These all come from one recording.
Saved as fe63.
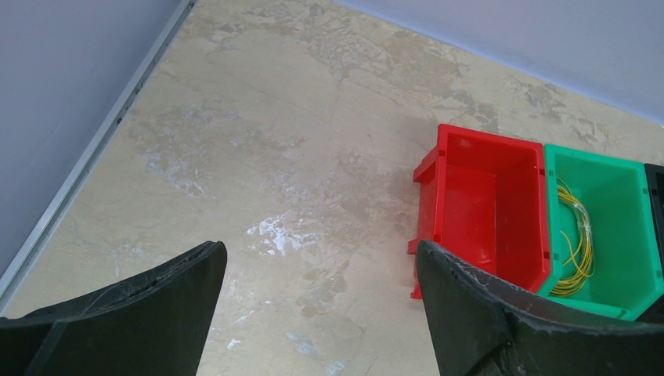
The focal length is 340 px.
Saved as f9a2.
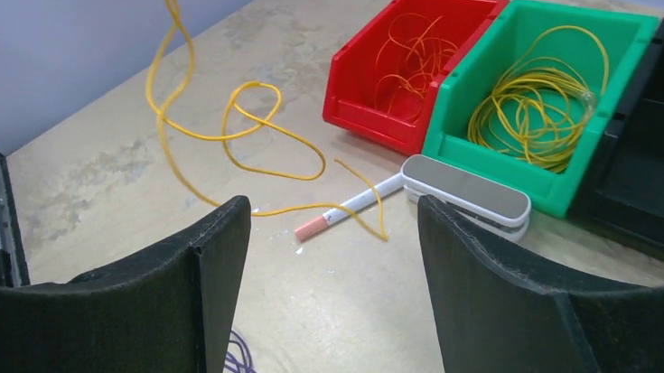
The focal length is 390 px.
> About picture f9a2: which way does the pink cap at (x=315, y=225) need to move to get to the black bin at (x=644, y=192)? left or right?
right
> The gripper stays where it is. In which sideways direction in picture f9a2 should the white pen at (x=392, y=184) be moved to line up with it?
left
